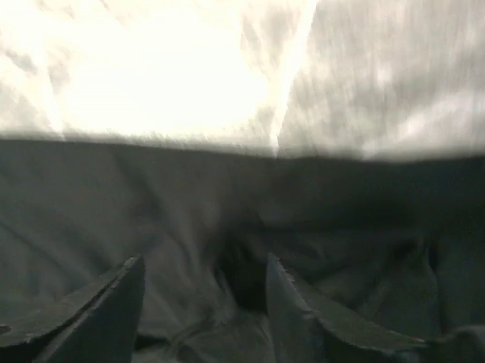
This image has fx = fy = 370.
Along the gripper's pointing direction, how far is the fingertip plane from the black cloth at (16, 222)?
79 millimetres.

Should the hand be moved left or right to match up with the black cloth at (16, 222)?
Left.

